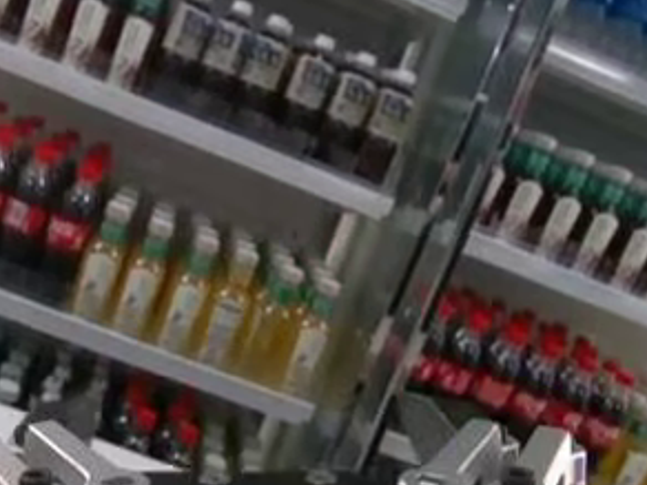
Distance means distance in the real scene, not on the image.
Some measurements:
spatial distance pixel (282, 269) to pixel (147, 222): 24 centimetres
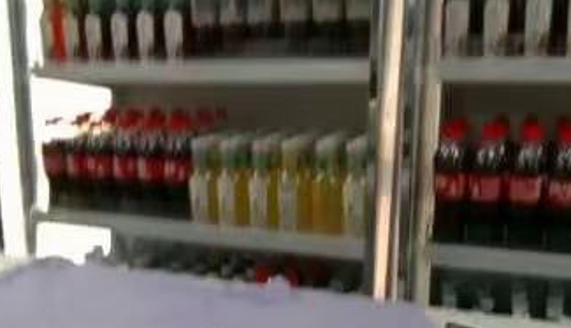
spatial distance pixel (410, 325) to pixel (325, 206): 34 centimetres
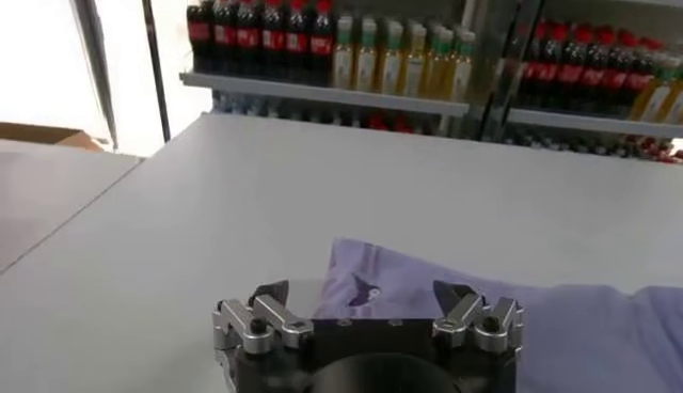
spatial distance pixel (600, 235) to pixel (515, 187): 11 centimetres
